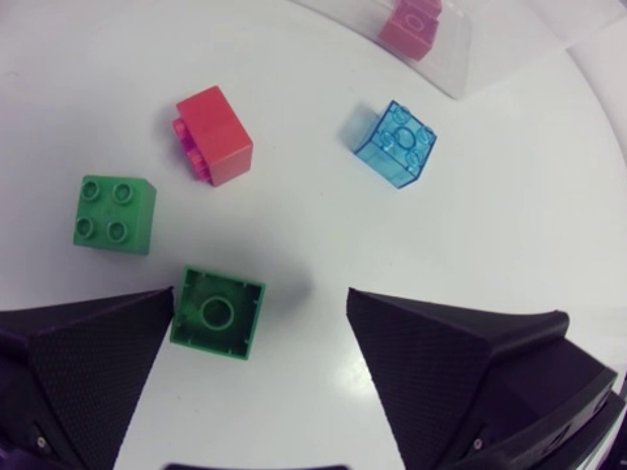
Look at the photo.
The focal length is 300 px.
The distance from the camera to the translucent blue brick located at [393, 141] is 13.6cm.
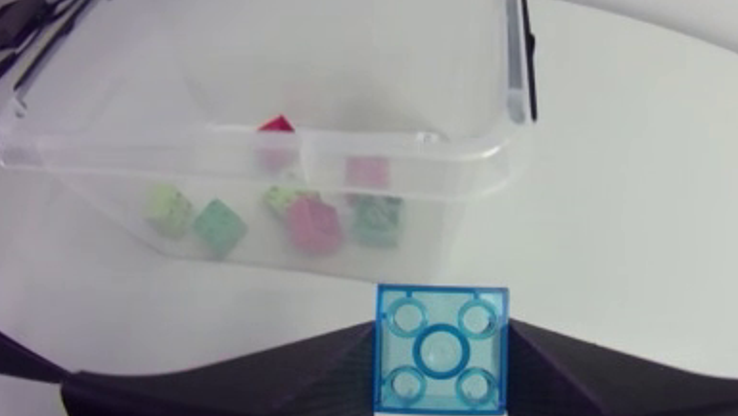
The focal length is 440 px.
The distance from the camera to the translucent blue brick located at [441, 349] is 9.5cm.
